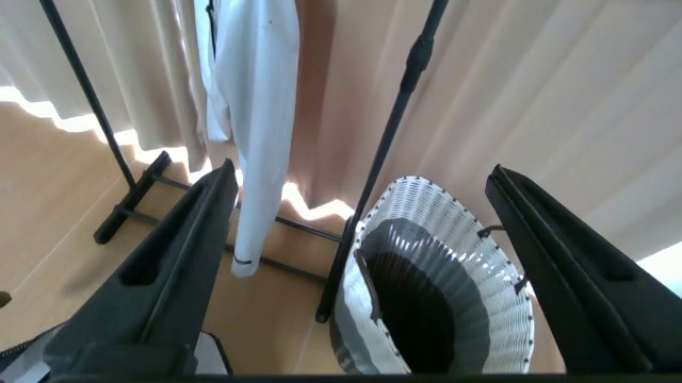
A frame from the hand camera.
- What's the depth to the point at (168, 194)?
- 1172 mm
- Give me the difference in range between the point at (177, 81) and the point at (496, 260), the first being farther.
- 194 mm
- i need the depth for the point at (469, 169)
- 952 mm
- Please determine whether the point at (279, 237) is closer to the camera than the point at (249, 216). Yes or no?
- No
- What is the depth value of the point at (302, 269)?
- 1099 mm
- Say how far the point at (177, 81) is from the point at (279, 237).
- 560 mm
